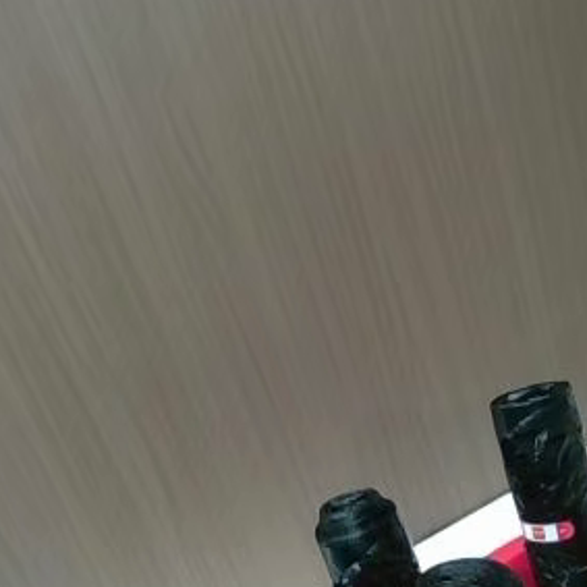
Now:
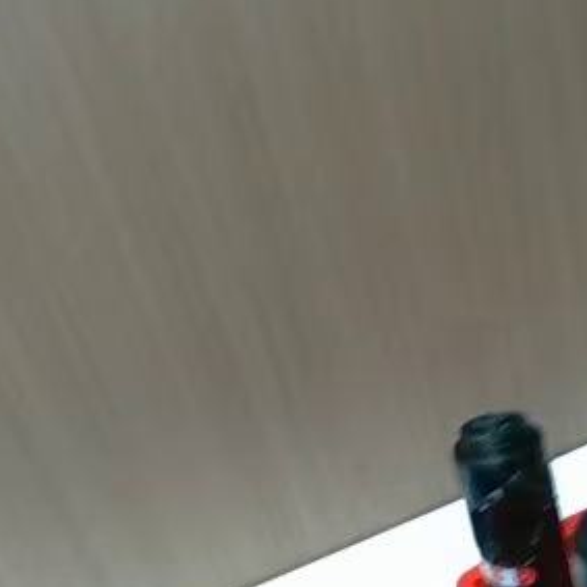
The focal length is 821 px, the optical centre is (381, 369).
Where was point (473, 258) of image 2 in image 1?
[341, 349]
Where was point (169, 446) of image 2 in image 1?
[56, 558]
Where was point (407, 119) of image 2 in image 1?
[264, 228]
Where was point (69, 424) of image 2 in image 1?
out of view
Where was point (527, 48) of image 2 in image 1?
[370, 158]
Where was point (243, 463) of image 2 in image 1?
[134, 567]
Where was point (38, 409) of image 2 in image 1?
out of view
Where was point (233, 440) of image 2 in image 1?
[121, 546]
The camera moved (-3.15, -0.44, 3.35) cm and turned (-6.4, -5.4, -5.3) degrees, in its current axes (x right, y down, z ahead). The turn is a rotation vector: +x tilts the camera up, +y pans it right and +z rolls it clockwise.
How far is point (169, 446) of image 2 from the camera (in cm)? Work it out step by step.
Same point in image 1: (56, 558)
Lens distortion: small
Without the rotation = (56, 558) rotated by (6.4, 5.4, 5.3) degrees = (136, 433)
Shift in x = 136 - 169 = -33 px
Pixels from centre = 136 - 381 = -245 px
Depth = (focal length * move right - pixels from centre * move ahead) / shift = (821 * (-3.15) - (-245) * 3.35) / (-33) = (-2586.15 - (-820.75)) / (-33) = -1765.4 / (-33) = 53.5 cm
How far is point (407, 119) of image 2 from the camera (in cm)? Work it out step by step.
Same point in image 1: (264, 228)
Lens distortion: small
Without the rotation = (264, 228) rotated by (6.4, 5.4, 5.3) degrees = (358, 126)
Shift in x = 358 - 407 = -49 px
Pixels from centre = 358 - 381 = -23 px
Depth = (focal length * move right - pixels from centre * move ahead) / shift = (821 * (-3.15) - (-23) * 3.35) / (-49) = (-2586.15 - (-77.05)) / (-49) = -2509.1 / (-49) = 51.2 cm
